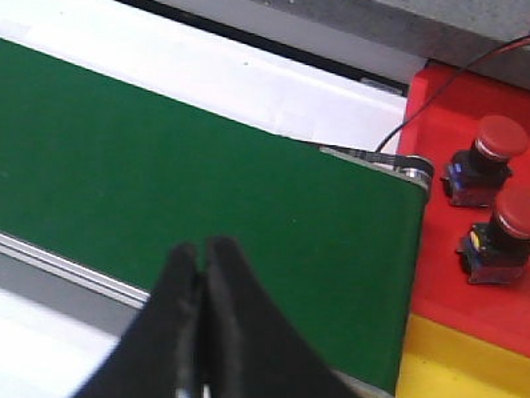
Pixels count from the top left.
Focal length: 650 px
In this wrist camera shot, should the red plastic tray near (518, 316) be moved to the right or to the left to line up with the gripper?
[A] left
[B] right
[A] left
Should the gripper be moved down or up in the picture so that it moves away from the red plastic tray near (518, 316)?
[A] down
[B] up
[B] up
